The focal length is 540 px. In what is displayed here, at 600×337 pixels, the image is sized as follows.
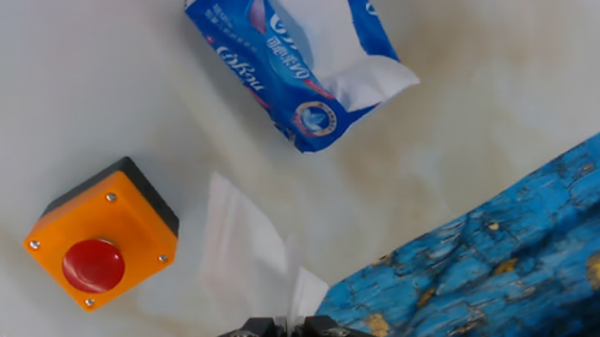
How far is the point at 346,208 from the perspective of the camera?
1.529 feet

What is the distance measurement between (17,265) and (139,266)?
0.436 feet

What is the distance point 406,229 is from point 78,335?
1.009 ft

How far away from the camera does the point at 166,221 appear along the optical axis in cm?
41.7

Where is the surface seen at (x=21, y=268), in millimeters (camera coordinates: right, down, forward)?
(-232, 83, 447)

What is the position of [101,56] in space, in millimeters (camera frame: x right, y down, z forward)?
(-143, -80, 394)

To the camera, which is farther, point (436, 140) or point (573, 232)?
point (573, 232)

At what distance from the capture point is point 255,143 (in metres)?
0.43

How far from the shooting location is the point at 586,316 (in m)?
0.55

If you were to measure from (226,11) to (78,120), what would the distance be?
0.15 metres

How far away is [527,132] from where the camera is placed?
46.1 cm

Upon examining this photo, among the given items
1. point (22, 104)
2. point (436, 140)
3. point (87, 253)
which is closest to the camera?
point (87, 253)

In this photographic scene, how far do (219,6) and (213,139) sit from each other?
0.12 metres

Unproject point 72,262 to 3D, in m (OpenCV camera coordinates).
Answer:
(-0.152, 0.063, 0.361)

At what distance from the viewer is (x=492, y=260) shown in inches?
19.86

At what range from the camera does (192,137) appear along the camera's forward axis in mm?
425

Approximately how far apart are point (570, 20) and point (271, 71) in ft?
0.80

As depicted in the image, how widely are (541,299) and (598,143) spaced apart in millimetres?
162

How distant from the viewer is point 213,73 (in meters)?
0.41

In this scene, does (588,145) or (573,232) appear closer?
(588,145)

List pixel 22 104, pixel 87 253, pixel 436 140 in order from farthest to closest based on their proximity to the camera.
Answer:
pixel 436 140 → pixel 22 104 → pixel 87 253

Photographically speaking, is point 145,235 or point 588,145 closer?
point 145,235

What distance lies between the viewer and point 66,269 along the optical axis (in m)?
0.36
